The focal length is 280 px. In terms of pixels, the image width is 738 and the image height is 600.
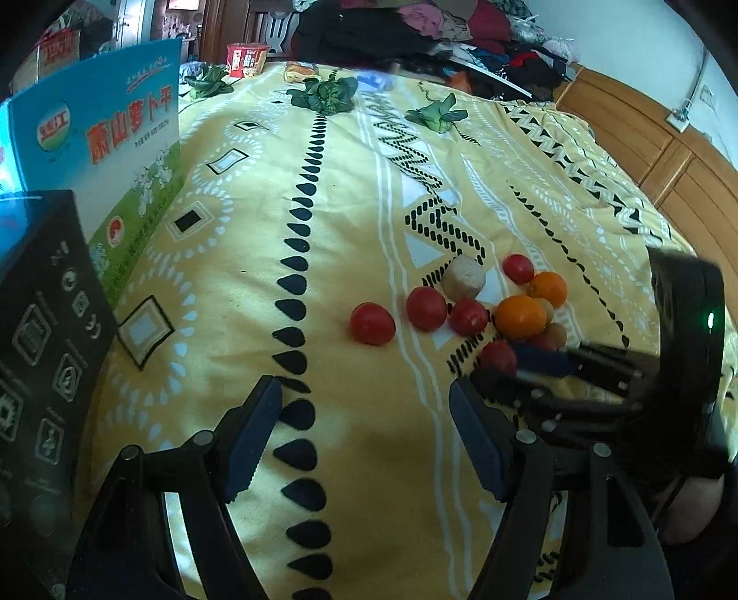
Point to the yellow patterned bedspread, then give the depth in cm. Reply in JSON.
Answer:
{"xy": [351, 194], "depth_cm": 24.2}

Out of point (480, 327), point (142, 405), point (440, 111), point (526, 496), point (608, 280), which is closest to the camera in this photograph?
point (526, 496)

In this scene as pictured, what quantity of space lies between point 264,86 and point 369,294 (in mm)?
620

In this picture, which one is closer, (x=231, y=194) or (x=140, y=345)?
(x=140, y=345)

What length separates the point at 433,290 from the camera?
18.3 cm

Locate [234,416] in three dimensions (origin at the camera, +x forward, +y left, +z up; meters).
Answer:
(0.085, 0.046, -0.037)

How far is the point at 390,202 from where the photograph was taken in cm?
24.9

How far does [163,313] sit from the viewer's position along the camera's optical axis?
0.130 metres

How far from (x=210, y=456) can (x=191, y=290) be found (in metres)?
0.109

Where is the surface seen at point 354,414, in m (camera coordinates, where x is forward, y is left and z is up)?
(0.131, 0.006, -0.052)

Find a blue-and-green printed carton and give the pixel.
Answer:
(116, 139)

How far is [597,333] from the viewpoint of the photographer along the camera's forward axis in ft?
0.685

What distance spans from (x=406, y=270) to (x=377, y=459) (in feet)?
0.449

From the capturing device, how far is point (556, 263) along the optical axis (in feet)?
0.861

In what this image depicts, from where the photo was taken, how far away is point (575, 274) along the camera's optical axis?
260mm

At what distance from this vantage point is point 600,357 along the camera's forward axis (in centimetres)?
13.8

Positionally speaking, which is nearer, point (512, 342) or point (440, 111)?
point (512, 342)

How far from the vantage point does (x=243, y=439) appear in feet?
0.252
